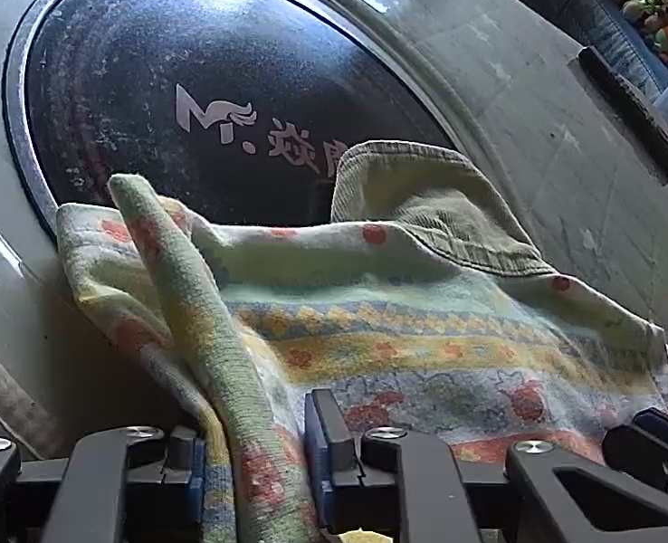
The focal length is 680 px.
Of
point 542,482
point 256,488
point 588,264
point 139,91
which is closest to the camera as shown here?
point 542,482

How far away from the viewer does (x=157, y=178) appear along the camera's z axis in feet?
0.695

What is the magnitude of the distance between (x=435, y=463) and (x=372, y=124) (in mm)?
236

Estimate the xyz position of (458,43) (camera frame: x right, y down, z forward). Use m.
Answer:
(0.088, -0.154, 0.437)

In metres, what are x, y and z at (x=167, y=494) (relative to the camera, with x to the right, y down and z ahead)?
(-0.025, 0.034, 0.097)

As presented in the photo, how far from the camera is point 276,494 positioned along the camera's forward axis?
0.422ft

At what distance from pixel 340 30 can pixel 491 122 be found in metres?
0.111

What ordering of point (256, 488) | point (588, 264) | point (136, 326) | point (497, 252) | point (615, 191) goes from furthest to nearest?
point (615, 191) → point (588, 264) → point (497, 252) → point (136, 326) → point (256, 488)

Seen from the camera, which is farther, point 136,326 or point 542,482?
point 136,326

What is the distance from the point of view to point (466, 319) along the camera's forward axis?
0.229 meters

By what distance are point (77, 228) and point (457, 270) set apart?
13.8 cm

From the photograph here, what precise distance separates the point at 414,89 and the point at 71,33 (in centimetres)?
19.6

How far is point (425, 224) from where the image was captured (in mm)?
266

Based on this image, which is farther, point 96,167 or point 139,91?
point 139,91

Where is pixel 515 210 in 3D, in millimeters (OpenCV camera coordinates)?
(97, -32, 349)

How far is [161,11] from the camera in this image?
262 millimetres

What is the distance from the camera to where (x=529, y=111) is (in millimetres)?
451

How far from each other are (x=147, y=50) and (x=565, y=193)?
27.7 cm

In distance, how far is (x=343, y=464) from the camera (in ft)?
0.360

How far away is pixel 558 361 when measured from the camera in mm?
250

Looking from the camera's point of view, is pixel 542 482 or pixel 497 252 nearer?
pixel 542 482

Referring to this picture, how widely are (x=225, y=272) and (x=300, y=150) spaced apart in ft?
0.323

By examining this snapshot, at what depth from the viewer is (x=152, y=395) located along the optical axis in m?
0.164
